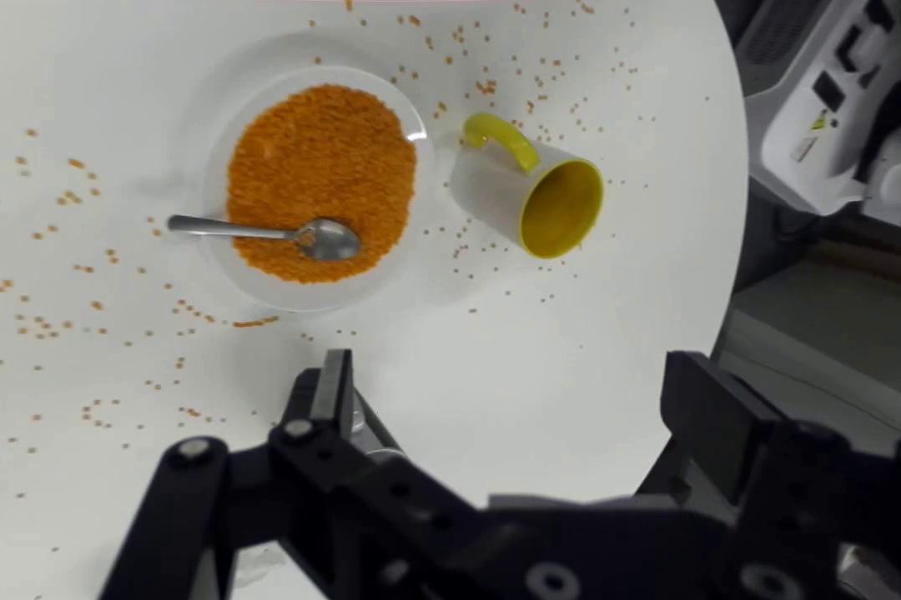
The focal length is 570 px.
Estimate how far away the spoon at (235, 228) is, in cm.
42.2
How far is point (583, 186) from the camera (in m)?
0.451
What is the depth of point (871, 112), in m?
1.587
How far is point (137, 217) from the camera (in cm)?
38.3
